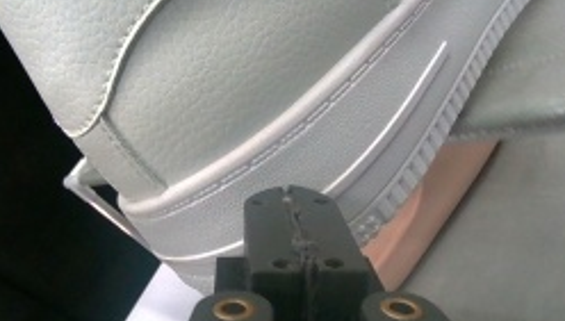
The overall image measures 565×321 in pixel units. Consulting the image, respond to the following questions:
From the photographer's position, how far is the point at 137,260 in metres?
1.35

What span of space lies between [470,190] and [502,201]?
0.03 m

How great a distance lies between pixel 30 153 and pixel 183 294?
0.83 metres

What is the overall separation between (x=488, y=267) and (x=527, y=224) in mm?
38

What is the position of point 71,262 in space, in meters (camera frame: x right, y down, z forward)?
(-0.551, 0.267, 1.237)

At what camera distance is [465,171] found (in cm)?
37.7

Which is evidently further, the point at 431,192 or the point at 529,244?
the point at 431,192

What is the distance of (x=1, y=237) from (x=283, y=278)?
1.27 meters

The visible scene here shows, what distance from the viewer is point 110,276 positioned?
1.30 metres

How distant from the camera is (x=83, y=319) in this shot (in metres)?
1.26

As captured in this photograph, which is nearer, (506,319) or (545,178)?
(506,319)

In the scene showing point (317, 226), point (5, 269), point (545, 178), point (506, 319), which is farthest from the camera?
point (5, 269)

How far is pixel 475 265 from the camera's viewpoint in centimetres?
33.7

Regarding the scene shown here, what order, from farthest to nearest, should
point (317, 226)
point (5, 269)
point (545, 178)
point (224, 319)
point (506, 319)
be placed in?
point (5, 269), point (545, 178), point (506, 319), point (317, 226), point (224, 319)

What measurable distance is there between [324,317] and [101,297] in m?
1.35

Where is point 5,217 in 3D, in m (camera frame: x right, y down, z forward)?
(-0.670, 0.137, 1.139)

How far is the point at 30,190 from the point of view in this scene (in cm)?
117.4

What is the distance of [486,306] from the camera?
31.1cm

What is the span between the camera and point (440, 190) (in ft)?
1.21

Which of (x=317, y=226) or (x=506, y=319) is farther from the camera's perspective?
(x=506, y=319)

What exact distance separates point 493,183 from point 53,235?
112.4 cm

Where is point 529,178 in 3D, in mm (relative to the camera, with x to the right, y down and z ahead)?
(171, 13, 358)

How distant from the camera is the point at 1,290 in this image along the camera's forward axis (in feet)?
3.71
